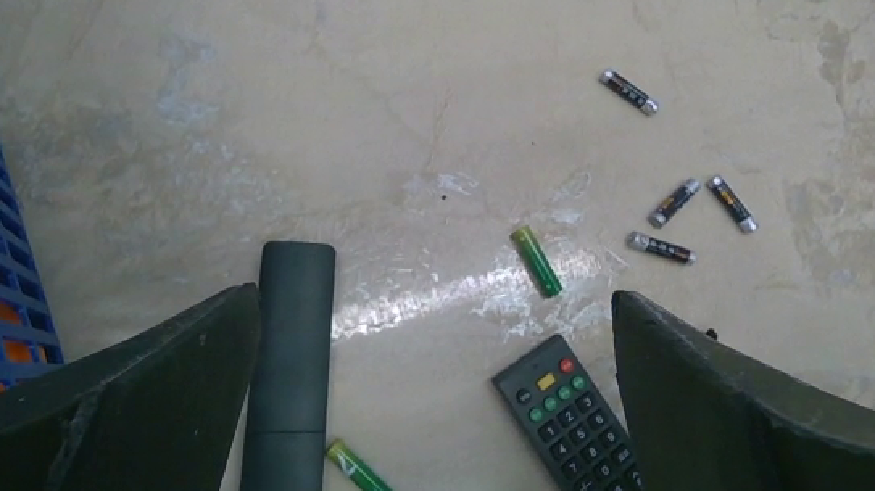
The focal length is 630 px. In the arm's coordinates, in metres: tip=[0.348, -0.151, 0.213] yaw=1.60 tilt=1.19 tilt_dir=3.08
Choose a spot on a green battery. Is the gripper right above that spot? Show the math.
Green battery: at (337, 453)
Going straight down, the gripper lands at: (366, 366)
Offset right in the picture ~ -0.012 m
Offset up in the picture ~ -0.042 m
Picture right, in the arm's axes = (cos(yaw), sin(yaw)) = (cos(1.60), sin(1.60)) = (-0.029, 1.000)
Picture up, in the arm's axes = (-sin(yaw), cos(yaw)) = (-1.000, -0.029)
Move = offset right * picture right + offset up * picture up = -0.012 * (-0.029, 1.000) + (-0.042) * (-1.000, -0.029) = (0.042, -0.011) m
Goal = tip + move = (0.348, -0.151) + (0.042, -0.011) = (0.390, -0.162) m
Length of the move = sqrt(0.042**2 + (-0.011)**2) = 0.043 m
Lined up (within 0.02 m)? 0.043 >= 0.02, so no
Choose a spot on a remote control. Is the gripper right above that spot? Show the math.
Remote control: at (577, 437)
Going straight down, the gripper lands at: (366, 366)
Offset right in the picture ~ 0.111 m
Offset up in the picture ~ -0.035 m
Picture right, in the arm's axes = (cos(yaw), sin(yaw)) = (cos(1.60), sin(1.60)) = (-0.029, 1.000)
Picture up, in the arm's axes = (-sin(yaw), cos(yaw)) = (-1.000, -0.029)
Move = offset right * picture right + offset up * picture up = 0.111 * (-0.029, 1.000) + (-0.035) * (-1.000, -0.029) = (0.032, 0.112) m
Goal = tip + move = (0.348, -0.151) + (0.032, 0.112) = (0.380, -0.039) m
Length of the move = sqrt(0.032**2 + 0.112**2) = 0.116 m
Lined up (within 0.02 m)? 0.116 >= 0.02, so no
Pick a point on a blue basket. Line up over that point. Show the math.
Blue basket: at (0, 343)
Going straight down, the gripper lands at: (366, 366)
Offset right in the picture ~ -0.133 m
Offset up in the picture ~ -0.002 m
Picture right, in the arm's axes = (cos(yaw), sin(yaw)) = (cos(1.60), sin(1.60)) = (-0.029, 1.000)
Picture up, in the arm's axes = (-sin(yaw), cos(yaw)) = (-1.000, -0.029)
Move = offset right * picture right + offset up * picture up = -0.133 * (-0.029, 1.000) + (-0.002) * (-1.000, -0.029) = (0.006, -0.133) m
Goal = tip + move = (0.348, -0.151) + (0.006, -0.133) = (0.354, -0.284) m
Length of the move = sqrt(0.006**2 + (-0.133)**2) = 0.133 m
Already lined up (within 0.02 m)? 0.133 >= 0.02, so no
